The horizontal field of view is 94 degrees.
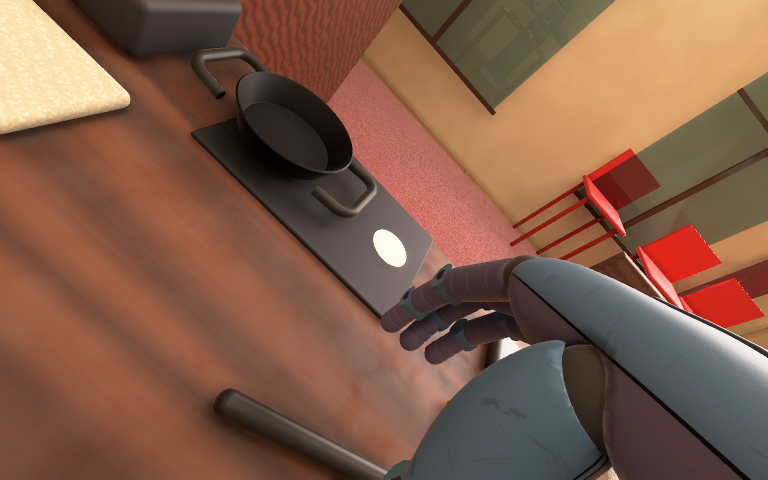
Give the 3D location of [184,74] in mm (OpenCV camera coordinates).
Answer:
(-169, -140, 304)

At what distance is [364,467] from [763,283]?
11.135 feet

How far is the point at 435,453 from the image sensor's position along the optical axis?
0.085 metres

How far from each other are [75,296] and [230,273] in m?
0.078

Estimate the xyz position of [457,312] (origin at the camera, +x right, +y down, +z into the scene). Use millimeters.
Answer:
(42, 41, 204)

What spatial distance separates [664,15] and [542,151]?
3.208ft

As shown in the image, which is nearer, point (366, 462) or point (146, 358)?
point (146, 358)

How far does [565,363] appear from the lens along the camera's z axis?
7.9 centimetres

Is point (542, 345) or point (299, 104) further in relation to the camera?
point (299, 104)

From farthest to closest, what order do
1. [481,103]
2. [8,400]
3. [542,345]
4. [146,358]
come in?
1. [481,103]
2. [146,358]
3. [8,400]
4. [542,345]

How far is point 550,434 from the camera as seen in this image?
7.2 centimetres

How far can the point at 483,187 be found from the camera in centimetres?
296.0

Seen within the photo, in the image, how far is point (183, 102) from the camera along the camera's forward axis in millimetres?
287

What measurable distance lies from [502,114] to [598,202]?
2.988 ft

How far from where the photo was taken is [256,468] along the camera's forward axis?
0.188 meters

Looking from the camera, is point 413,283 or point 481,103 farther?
point 481,103

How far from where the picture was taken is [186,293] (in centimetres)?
21.2

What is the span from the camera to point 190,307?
209 mm

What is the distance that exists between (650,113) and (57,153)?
295.7 cm

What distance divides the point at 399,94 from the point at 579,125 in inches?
52.20

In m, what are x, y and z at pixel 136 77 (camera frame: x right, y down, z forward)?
(-0.186, -0.122, 0.270)

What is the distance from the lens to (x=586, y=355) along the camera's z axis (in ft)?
0.255

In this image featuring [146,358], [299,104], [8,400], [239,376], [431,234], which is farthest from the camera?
[431,234]
